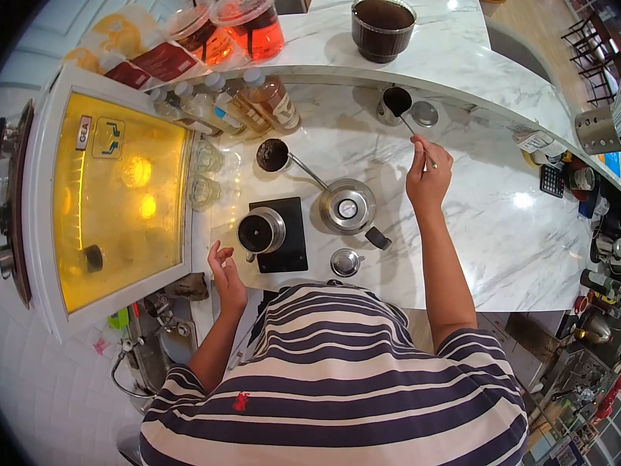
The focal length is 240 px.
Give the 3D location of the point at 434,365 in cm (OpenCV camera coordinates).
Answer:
(15.2, 16.3, 23.3)

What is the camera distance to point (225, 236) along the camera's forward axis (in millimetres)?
625

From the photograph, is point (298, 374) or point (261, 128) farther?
point (261, 128)

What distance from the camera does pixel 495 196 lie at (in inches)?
19.84

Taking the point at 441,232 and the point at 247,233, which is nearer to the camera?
the point at 441,232

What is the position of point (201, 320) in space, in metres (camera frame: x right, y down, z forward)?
(-0.362, 0.282, 0.687)

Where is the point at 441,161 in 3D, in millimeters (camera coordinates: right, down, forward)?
(214, -121, 340)

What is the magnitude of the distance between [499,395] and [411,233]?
0.445 metres

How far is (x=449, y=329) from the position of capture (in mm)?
342

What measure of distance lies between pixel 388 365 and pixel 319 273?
0.380m

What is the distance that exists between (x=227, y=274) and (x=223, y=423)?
316 millimetres

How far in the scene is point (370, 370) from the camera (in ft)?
0.736

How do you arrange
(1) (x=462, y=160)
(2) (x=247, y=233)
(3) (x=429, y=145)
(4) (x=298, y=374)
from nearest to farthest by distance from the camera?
(4) (x=298, y=374) < (3) (x=429, y=145) < (2) (x=247, y=233) < (1) (x=462, y=160)

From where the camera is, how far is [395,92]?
0.435m

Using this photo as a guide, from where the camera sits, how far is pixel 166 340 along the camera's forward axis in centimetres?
92.2

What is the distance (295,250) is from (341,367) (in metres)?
0.364

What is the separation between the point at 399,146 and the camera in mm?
536

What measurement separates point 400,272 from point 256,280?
0.382 meters

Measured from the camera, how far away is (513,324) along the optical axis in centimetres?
78.3

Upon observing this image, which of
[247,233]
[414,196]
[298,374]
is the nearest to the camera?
[298,374]

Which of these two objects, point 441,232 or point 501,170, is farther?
point 501,170

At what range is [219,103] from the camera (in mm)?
426

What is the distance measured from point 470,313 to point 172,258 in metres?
0.688
